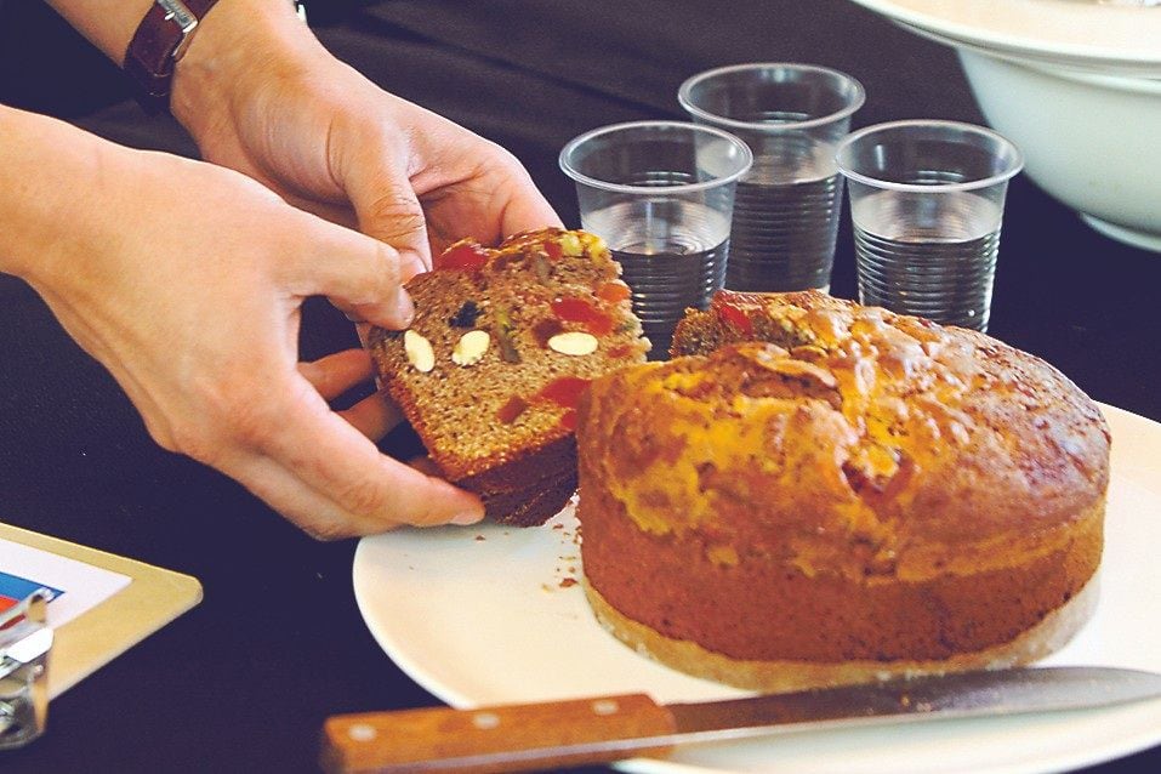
- With the gripper opened to 0.071 m, will the round fruit cake fit between the fingers?
1: Yes
2: No
- 2: No
- Looking at the picture, what's the actual width of the ribbed plastic cup at (x=660, y=211)?
1: 0.066 m
2: 0.037 m
- 1: 0.066 m
- Actual length of the ribbed plastic cup at (x=660, y=211), please.
1: 0.041 m
2: 0.064 m
3: 0.100 m
4: 0.157 m
- 3: 0.100 m
- Is it the round fruit cake or the ribbed plastic cup at (x=660, y=211) that's farther from the camera?
1: the ribbed plastic cup
2: the round fruit cake
- 1: the ribbed plastic cup
